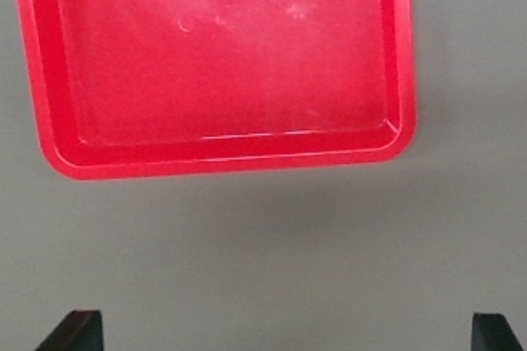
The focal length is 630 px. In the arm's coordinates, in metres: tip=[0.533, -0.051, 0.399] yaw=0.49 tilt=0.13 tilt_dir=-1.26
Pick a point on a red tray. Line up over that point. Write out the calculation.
Red tray: at (215, 7)
Going straight down, the gripper lands at: (327, 64)
Gap right in the image ≈ -0.098 m
Gap up in the image ≈ 0.052 m
Image right, in the arm's axes = (cos(yaw), sin(yaw)) = (cos(0.49), sin(0.49)) = (0.882, 0.471)
Image up, in the arm's axes = (-sin(yaw), cos(yaw)) = (-0.471, 0.882)
Move = gap right × image right + gap up × image up = -0.098 × (0.882, 0.471) + 0.052 × (-0.471, 0.882) = (-0.111, 0.000) m
New position = tip + move = (0.533, -0.051) + (-0.111, 0.000) = (0.422, -0.051) m
Distance to move = √((-0.111)² + 0.000²) = 0.111 m
Lined up before moving (within 0.02 m)? 0.111 ≥ 0.02, so no
